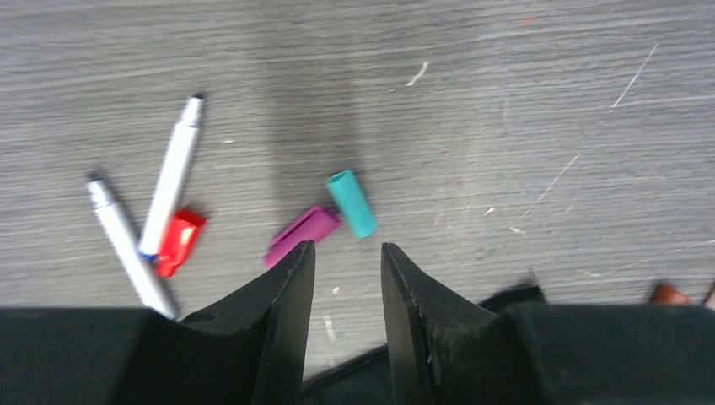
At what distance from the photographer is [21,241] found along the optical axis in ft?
0.592

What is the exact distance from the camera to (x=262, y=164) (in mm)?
167

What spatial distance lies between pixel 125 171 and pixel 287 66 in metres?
0.091

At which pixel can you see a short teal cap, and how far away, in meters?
(352,202), 0.165 meters

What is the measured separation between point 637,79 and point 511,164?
0.061 m

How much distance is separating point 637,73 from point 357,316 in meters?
0.171

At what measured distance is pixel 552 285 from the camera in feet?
0.620

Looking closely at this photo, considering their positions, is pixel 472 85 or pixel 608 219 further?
pixel 608 219

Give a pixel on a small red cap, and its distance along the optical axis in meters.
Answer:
(180, 240), 0.168 meters

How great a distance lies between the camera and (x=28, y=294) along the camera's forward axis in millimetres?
191

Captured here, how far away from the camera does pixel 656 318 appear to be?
0.034 m

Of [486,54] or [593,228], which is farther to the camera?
[593,228]

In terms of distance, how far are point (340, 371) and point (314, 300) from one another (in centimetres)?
4.8

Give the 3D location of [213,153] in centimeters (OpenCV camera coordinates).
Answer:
(-6.3, -2.4, 16.5)

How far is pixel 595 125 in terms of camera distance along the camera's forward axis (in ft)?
0.527

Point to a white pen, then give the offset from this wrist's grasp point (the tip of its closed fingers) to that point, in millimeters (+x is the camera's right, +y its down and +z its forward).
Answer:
(171, 196), offset (-80, -23, 16)

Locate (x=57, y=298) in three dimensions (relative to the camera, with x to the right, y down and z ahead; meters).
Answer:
(-0.157, 0.049, 0.192)

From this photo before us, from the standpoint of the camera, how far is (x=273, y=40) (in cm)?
14.9

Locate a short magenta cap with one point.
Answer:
(301, 236)

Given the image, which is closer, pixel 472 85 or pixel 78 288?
pixel 472 85

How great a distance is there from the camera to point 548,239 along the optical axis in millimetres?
180
